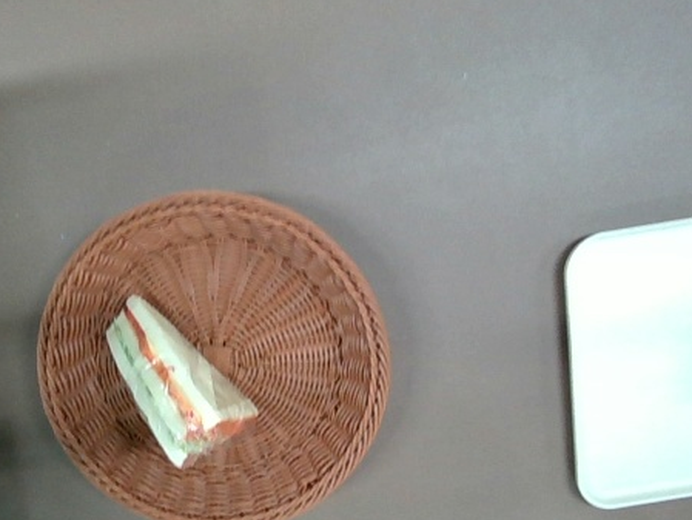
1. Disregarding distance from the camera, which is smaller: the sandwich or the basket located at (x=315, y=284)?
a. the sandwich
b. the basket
a
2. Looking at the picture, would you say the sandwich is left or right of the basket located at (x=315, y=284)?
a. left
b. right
a
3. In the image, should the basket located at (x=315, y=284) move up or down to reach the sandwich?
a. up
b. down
b
